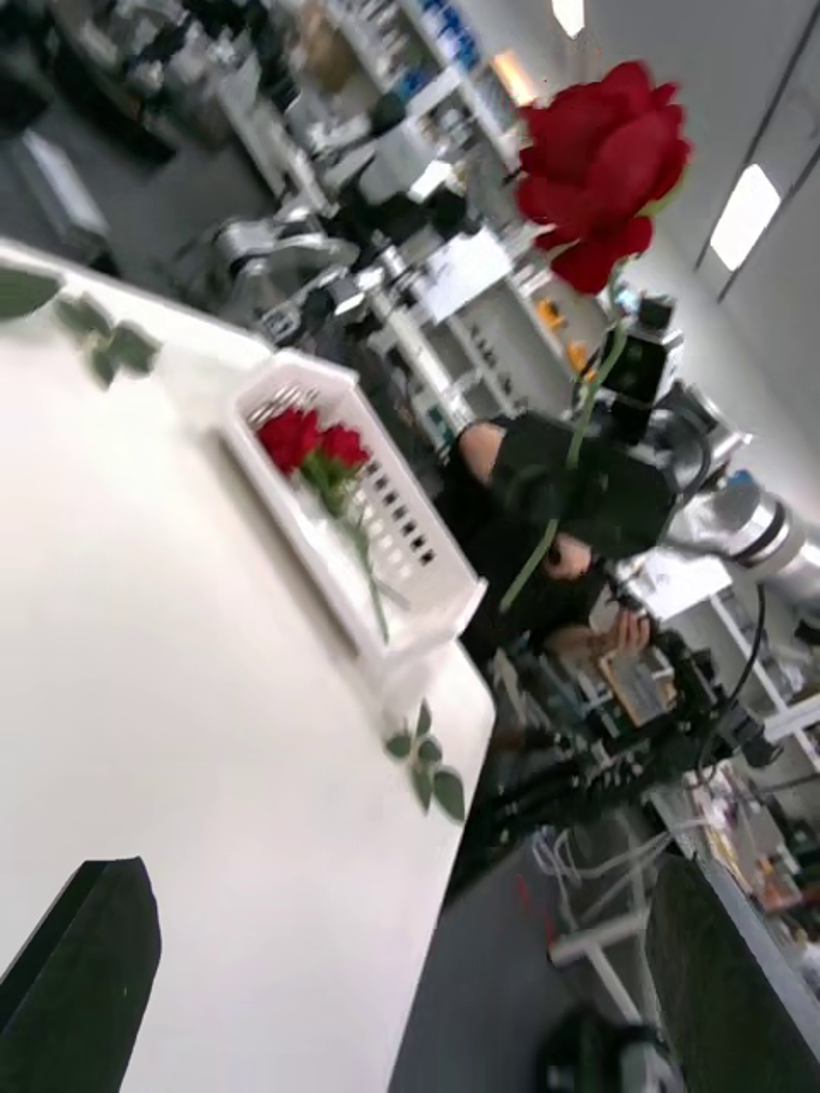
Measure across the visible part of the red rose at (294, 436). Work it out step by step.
Real span ~ 5.8 cm
Endpoints: (279, 413), (306, 454)
Span in the image = sqrt((306 - 279)**2 + (454 - 413)**2) = 49 px
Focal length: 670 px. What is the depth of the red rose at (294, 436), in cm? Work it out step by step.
Distance = focal length * real span / span in the image = 670 * 5.8 / 49 = 79.3 cm
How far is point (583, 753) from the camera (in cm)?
115.2
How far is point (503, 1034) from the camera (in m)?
1.973
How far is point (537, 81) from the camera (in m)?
5.212
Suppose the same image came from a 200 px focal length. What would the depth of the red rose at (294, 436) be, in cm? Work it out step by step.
Distance = focal length * real span / span in the image = 200 * 5.8 / 49 = 23.7 cm
